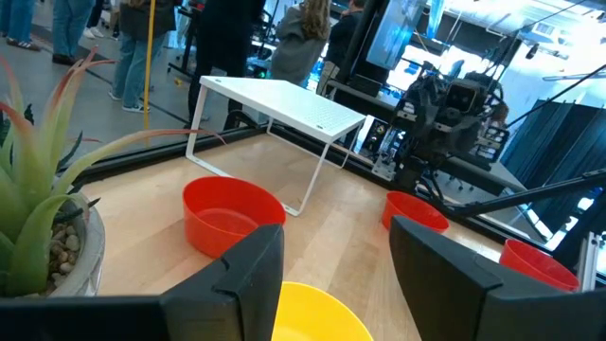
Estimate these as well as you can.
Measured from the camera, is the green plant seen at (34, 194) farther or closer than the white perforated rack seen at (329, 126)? Closer.
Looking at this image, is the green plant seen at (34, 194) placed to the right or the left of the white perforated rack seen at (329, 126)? Left.
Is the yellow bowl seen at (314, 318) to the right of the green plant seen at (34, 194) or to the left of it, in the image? Right.
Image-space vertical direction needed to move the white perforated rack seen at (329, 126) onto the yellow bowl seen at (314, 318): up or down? Down.
